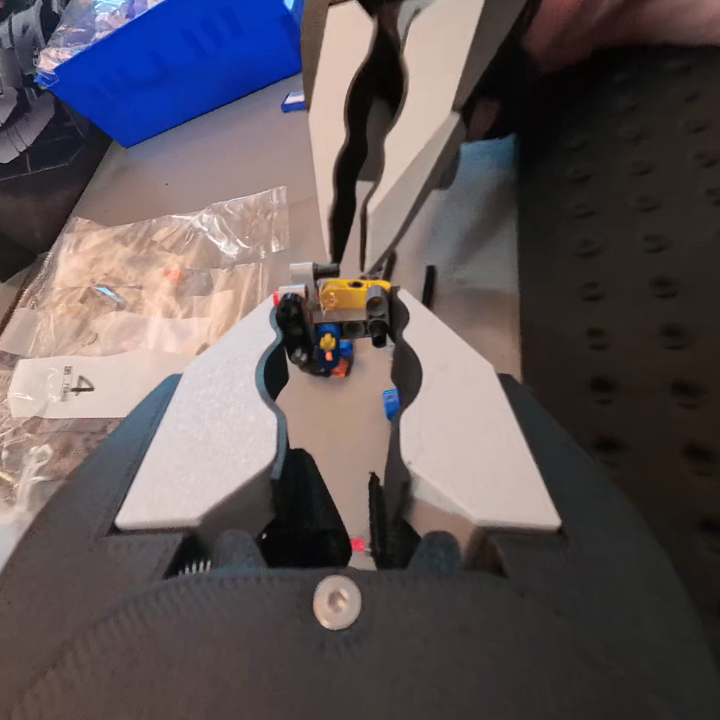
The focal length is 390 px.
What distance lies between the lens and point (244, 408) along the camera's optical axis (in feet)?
0.27

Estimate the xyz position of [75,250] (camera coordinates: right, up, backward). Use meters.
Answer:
(-0.226, 0.088, -0.290)

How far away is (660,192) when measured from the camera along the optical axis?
0.17 meters

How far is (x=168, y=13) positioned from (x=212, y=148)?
0.11m

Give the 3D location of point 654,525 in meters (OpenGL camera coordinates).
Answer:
(0.091, -0.050, -0.129)

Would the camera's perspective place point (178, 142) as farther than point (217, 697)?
Yes

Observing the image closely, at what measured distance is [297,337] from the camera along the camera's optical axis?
0.12 metres

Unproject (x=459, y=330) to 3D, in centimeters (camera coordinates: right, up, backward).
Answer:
(5.0, 1.7, -20.2)

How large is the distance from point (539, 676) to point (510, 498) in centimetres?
2.5

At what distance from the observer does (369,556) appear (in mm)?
176

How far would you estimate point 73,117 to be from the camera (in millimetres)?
446

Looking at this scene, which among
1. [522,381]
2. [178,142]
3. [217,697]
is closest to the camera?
[217,697]

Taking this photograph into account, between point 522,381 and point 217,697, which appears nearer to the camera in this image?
point 217,697

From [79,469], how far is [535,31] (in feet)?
0.76

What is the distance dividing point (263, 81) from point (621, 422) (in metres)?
0.44

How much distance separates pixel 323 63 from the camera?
149mm

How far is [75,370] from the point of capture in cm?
24.3

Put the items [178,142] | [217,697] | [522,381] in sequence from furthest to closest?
[178,142] > [522,381] > [217,697]

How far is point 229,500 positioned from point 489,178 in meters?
0.23

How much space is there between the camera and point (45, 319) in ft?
0.91

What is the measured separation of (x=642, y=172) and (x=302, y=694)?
22.1cm

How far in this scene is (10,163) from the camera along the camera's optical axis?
0.39 meters
